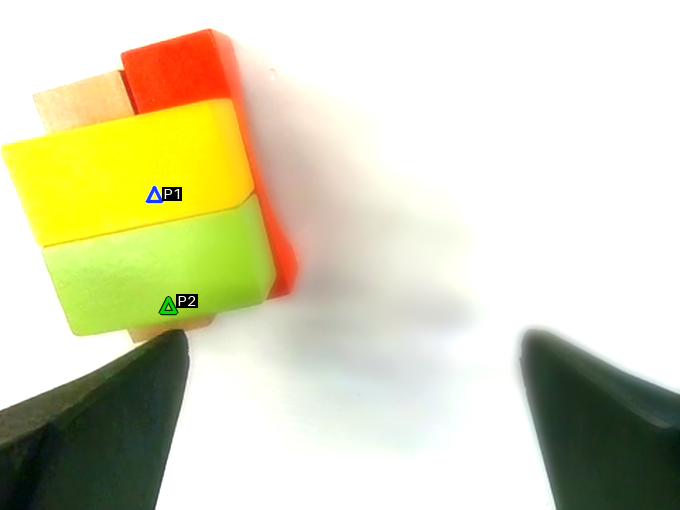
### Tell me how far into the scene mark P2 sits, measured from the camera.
Roughly 137 mm

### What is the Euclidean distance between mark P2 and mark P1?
Roughly 27 mm

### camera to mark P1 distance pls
Roughly 129 mm

